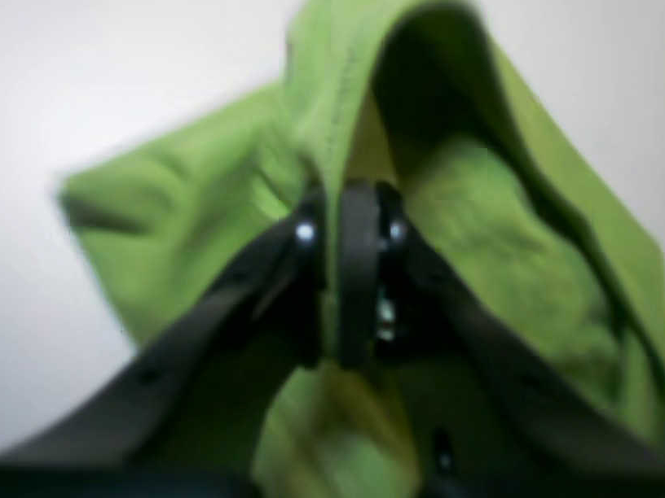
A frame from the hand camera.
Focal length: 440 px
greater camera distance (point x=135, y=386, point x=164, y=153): point x=164, y=153
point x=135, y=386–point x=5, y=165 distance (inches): 5.1
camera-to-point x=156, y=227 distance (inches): 5.7
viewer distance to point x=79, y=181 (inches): 5.9
